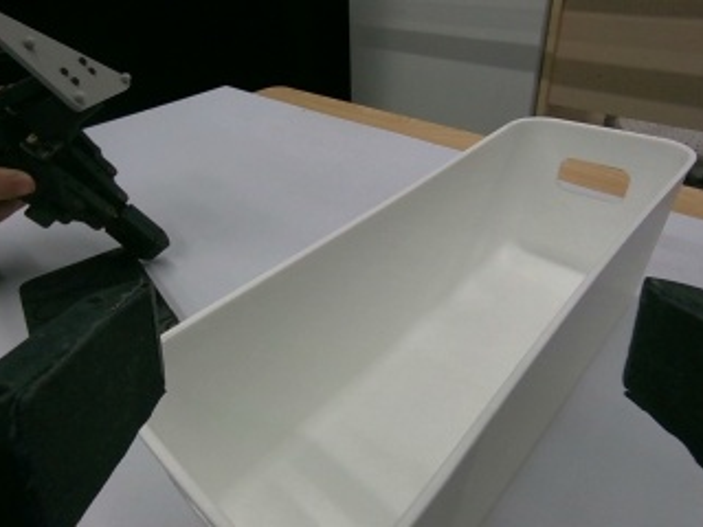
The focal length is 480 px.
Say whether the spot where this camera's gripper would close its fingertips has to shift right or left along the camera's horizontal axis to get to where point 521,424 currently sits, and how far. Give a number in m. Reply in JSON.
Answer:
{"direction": "right", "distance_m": 0.051}

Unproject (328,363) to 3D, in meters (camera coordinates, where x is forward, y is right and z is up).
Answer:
(0.227, -0.011, -0.047)

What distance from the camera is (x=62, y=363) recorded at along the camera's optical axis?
0.199 feet

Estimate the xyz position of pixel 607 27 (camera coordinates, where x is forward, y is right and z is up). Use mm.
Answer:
(1253, 674, 623)

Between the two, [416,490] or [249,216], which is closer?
[416,490]

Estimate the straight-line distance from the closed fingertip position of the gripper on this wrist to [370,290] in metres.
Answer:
0.119

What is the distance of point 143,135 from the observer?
0.595 m

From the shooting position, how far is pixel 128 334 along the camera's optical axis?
0.077 metres

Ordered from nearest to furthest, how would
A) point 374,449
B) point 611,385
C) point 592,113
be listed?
point 374,449 < point 611,385 < point 592,113

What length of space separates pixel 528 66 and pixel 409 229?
1402mm

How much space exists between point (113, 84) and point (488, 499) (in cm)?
31.0

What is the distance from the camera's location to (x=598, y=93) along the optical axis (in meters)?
1.342

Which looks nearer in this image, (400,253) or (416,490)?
(416,490)

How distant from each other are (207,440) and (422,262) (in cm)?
14.0

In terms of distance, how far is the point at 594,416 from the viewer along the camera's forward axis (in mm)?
226

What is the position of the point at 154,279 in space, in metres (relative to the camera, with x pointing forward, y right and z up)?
(0.341, -0.141, -0.012)

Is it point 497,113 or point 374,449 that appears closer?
point 374,449

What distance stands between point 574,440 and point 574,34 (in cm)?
140.4

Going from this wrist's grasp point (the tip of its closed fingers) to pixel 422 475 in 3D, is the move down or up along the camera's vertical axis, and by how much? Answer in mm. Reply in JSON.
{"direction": "down", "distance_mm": 86}

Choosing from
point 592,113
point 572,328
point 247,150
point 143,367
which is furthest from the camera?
point 592,113

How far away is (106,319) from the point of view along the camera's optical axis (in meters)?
0.071

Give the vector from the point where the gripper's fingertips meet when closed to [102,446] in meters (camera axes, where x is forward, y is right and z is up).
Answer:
(-0.042, -0.045, -0.021)

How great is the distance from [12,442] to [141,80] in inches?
52.83

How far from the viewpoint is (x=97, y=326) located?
6.9cm

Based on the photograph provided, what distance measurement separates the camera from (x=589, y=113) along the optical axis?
1508 mm

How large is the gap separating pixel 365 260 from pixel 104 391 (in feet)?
0.517

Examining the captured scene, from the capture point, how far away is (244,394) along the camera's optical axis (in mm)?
191
